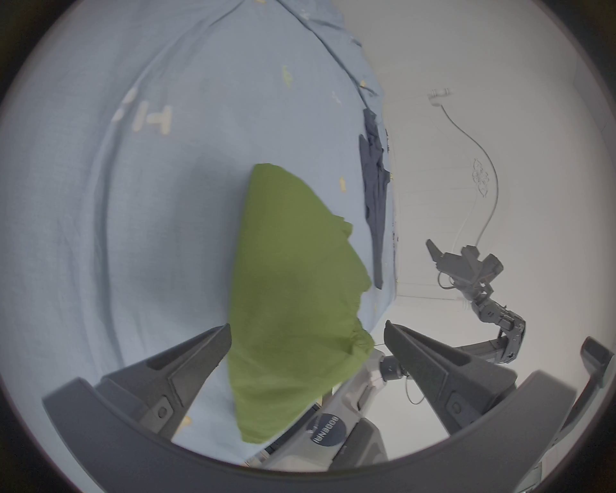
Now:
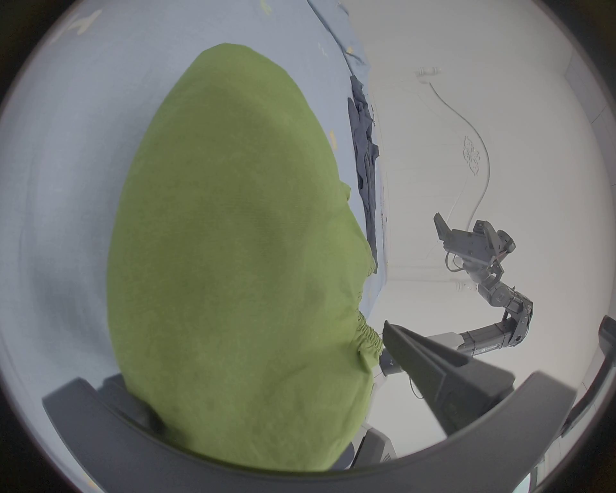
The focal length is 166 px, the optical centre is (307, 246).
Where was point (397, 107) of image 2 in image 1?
[410, 130]
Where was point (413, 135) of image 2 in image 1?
[424, 158]
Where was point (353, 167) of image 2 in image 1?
[361, 200]
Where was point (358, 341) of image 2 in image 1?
[353, 339]
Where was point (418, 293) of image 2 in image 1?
[425, 310]
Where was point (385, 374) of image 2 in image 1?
[384, 379]
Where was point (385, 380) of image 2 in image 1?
[384, 385]
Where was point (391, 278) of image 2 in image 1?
[400, 294]
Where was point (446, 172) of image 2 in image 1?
[456, 194]
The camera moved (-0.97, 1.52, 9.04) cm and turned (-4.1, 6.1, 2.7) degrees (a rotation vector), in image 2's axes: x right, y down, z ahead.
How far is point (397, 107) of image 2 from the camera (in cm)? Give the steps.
Same point in image 1: (410, 130)
Lens distortion: too large to triangulate
Depth ≈ 76.6 cm
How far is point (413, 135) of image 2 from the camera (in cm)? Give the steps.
Same point in image 1: (424, 158)
Lens distortion: too large to triangulate
Depth ≈ 74.4 cm
